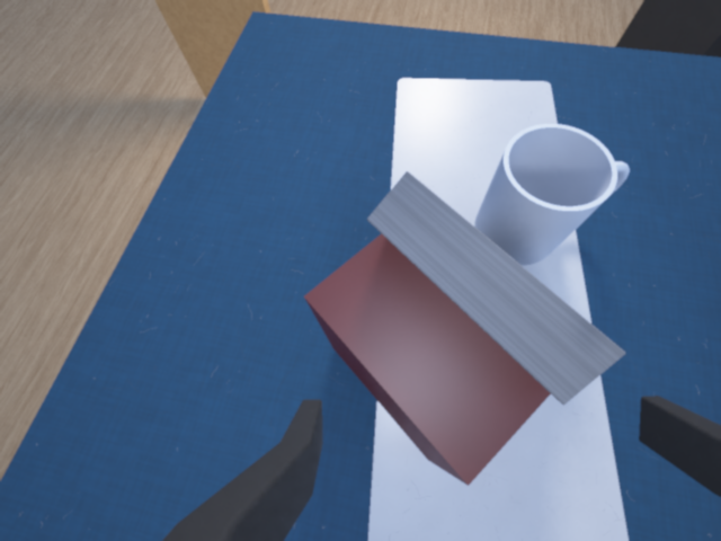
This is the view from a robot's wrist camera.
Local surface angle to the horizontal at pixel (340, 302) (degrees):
0
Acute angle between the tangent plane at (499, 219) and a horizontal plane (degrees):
89
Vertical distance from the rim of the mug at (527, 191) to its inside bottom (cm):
11
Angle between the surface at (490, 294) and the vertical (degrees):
61
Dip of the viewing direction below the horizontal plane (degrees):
66
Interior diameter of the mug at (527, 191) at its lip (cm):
9
